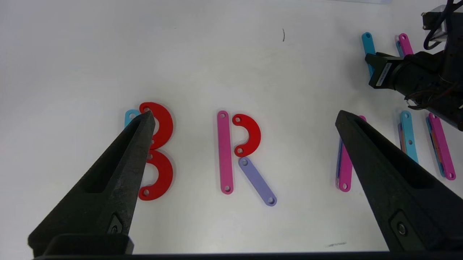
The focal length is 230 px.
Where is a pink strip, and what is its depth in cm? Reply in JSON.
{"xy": [225, 164], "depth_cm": 35.6}
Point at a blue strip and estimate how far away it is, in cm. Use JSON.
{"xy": [367, 37], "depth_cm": 47.2}
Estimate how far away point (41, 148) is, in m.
0.32
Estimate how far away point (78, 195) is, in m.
0.07
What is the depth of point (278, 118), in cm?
39.4
